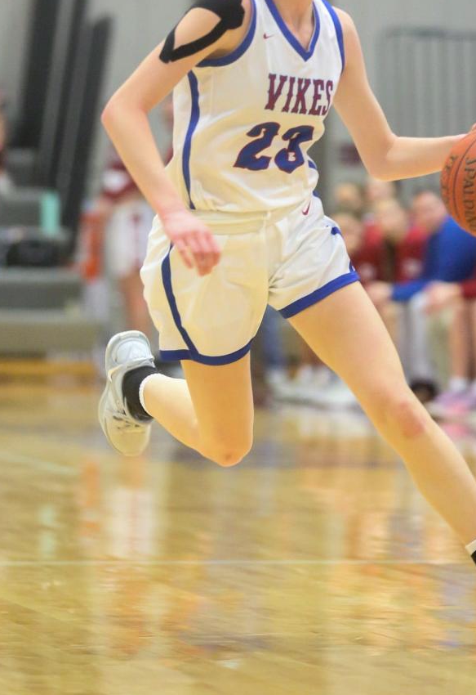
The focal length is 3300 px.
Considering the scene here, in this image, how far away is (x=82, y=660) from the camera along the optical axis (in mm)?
5783

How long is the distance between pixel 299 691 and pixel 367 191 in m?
17.7

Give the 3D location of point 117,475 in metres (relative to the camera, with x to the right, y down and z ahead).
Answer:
(-0.43, 0.46, 11.86)

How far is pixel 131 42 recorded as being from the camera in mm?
28697

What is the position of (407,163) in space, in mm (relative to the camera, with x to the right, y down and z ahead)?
(360, -389, 6990)

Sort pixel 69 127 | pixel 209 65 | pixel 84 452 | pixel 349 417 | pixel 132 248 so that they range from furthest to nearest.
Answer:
pixel 69 127, pixel 132 248, pixel 349 417, pixel 84 452, pixel 209 65

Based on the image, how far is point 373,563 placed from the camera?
7991 mm

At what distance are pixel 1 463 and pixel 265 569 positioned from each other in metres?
4.71

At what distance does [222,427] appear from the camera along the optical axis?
6.81m

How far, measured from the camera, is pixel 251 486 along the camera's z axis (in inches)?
445

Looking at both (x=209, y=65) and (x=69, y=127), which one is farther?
(x=69, y=127)

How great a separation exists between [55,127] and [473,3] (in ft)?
13.1

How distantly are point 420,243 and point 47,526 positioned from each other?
34.9 feet

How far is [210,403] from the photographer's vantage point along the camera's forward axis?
6728 mm

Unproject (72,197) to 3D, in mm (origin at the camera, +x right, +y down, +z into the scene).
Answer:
(-1340, -1211, 26657)

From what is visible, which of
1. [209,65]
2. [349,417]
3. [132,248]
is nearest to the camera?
[209,65]

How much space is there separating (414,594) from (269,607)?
43cm

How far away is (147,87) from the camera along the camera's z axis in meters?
6.12

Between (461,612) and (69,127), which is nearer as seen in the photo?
(461,612)

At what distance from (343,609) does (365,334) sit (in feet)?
2.38

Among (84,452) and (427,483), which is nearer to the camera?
(427,483)

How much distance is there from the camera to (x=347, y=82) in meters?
6.82

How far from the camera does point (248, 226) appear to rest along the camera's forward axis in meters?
6.50
